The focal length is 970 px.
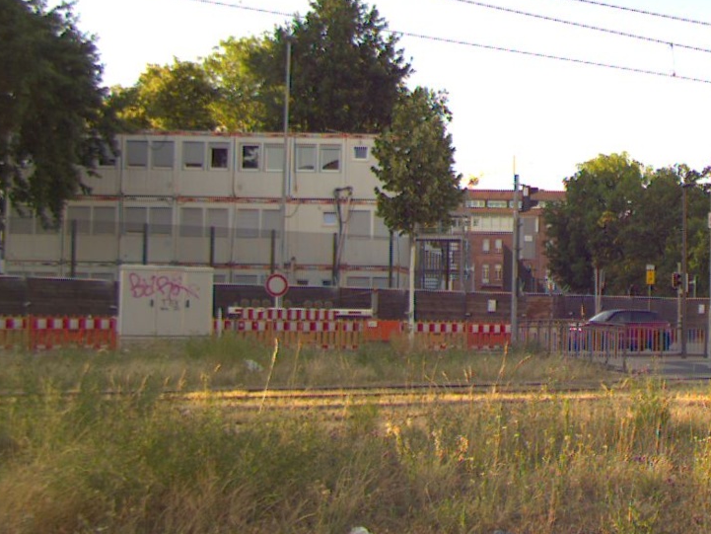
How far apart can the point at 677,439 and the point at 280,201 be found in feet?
123

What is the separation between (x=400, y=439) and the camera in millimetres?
8273

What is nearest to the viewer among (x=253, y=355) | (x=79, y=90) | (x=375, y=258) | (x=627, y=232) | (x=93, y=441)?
(x=93, y=441)

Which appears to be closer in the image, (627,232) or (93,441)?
(93,441)

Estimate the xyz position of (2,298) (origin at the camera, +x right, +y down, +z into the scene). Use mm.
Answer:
(-10732, 986, 34233)

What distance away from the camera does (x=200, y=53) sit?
73401mm

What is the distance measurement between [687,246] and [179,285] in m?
40.1

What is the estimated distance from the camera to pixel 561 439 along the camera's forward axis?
7690 millimetres

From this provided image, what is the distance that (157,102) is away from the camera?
67.6m

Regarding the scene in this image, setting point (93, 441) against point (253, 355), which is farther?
point (253, 355)

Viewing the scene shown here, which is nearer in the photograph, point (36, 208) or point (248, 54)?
point (36, 208)

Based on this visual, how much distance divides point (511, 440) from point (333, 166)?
36639 millimetres

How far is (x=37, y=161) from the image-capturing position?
39.3m

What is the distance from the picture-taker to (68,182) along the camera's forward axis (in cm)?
4095

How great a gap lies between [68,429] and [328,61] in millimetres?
47497

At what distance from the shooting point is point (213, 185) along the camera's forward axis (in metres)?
45.5

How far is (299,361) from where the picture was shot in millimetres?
17674

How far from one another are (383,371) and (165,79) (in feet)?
177

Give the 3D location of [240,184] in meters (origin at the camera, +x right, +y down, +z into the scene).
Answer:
(-4.78, -3.50, 45.22)

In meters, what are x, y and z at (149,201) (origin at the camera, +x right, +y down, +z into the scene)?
(-8.62, -2.73, 46.04)

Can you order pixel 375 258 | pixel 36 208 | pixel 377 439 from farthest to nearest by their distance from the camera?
pixel 375 258, pixel 36 208, pixel 377 439

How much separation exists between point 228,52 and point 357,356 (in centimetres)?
5346

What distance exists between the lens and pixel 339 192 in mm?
44254
